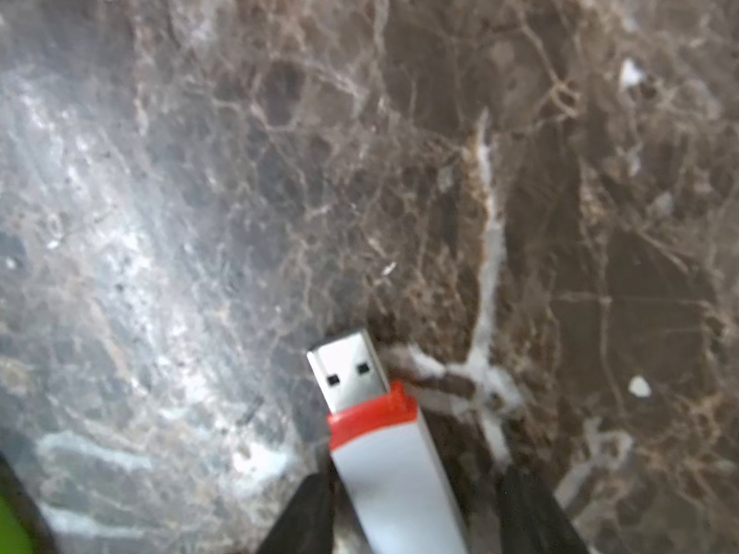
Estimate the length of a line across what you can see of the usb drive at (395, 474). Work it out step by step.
Real size ≈ 1.9 cm
Endpoints: (346, 494), (438, 458)
Size in pixels = √((438 - 346)² + (494 - 458)²) = 99 px
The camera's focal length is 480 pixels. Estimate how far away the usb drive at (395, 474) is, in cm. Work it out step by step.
Depth = focal length × real size / size in pixels = 480 × 1.9 / 99 = 9.2 cm
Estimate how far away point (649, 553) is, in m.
0.098
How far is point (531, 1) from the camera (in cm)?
8.3
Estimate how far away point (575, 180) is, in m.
0.087
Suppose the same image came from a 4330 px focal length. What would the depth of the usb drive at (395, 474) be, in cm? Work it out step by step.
Depth = focal length × real size / size in pixels = 4330 × 1.9 / 99 = 83.1 cm
